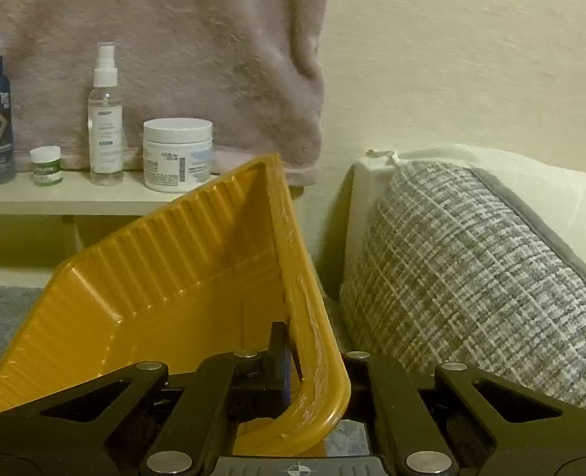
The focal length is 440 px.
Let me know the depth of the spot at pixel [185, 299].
30.9 cm, roughly.
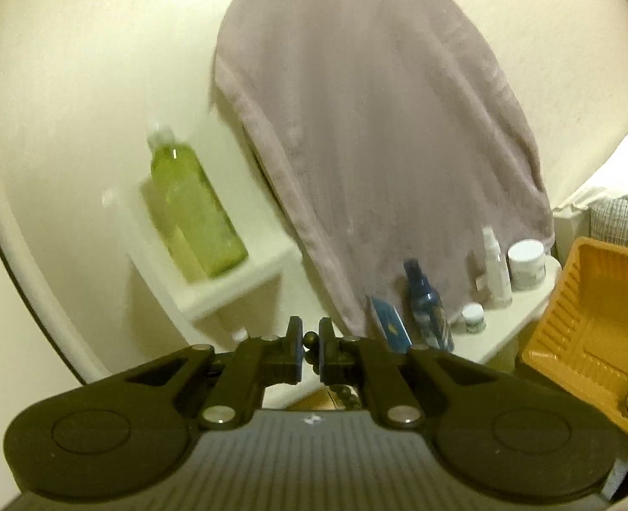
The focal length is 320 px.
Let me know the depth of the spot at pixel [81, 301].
34.3 cm, roughly.
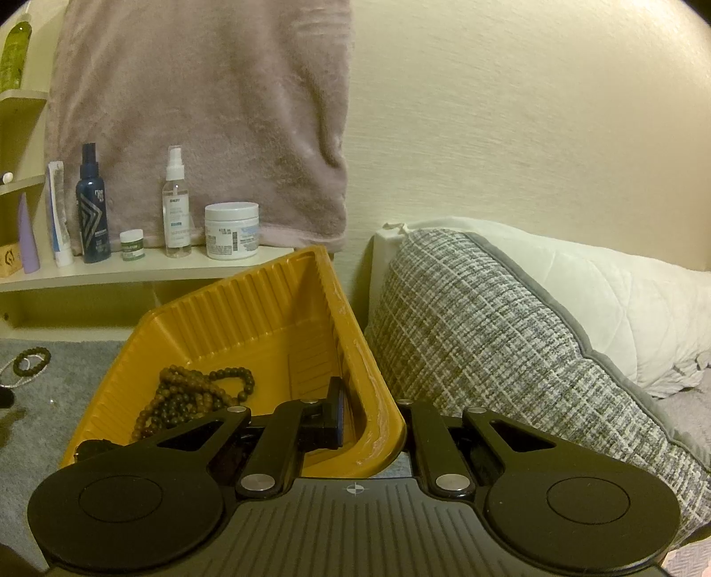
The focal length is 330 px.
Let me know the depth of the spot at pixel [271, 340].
31.7 cm, roughly.
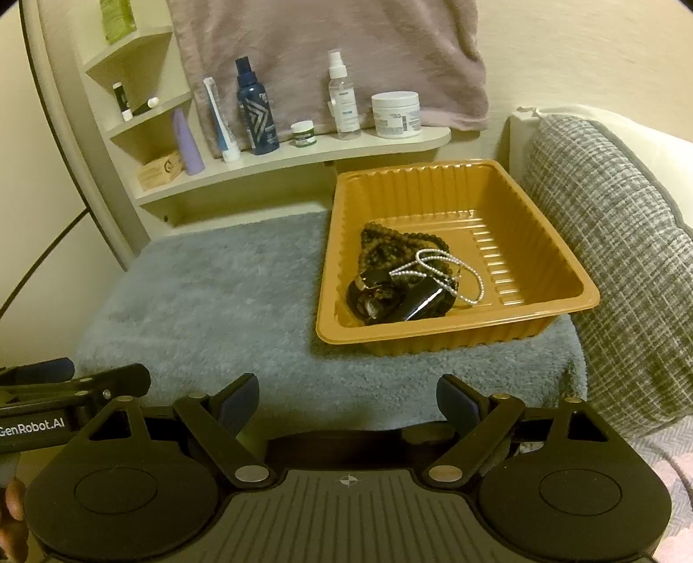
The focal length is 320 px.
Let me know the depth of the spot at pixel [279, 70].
39.0 cm, roughly.
